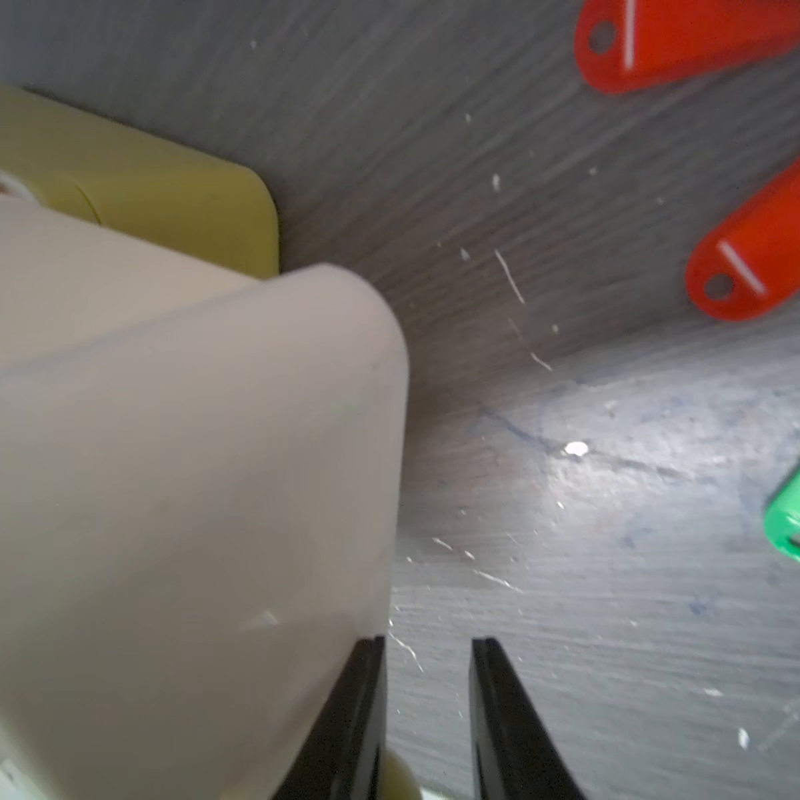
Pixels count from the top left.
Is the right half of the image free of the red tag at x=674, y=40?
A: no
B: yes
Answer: A
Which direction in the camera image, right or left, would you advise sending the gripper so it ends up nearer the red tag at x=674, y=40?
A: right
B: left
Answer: A
